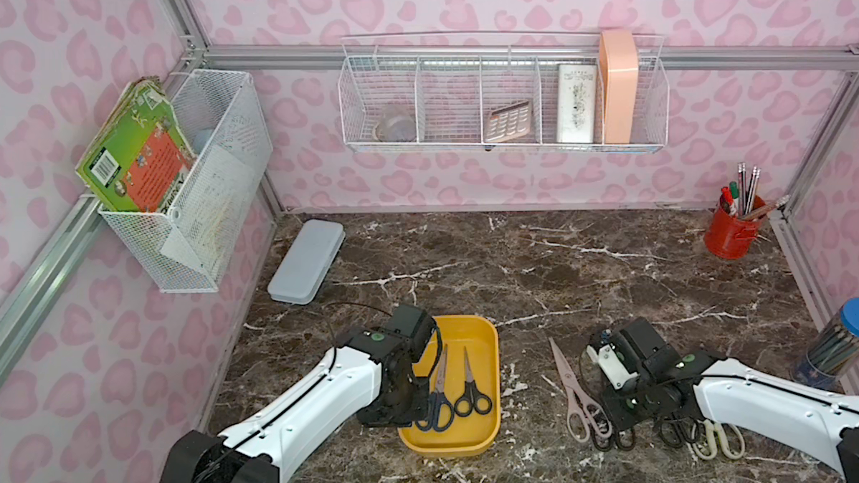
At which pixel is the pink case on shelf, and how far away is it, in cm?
(619, 53), 83.1 cm
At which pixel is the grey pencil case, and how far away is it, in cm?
(302, 269), 110.2 cm
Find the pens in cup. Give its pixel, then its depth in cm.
(738, 198), 110.4 cm
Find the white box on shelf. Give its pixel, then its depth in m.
(576, 81), 0.935 m
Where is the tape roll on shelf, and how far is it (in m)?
(393, 129), 0.946 m
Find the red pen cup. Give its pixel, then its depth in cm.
(727, 235), 112.3 cm
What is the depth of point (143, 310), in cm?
84.2
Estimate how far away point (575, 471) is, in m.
0.862
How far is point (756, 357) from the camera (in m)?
0.989
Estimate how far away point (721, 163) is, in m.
1.192
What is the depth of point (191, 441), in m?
0.450
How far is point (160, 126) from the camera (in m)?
0.772
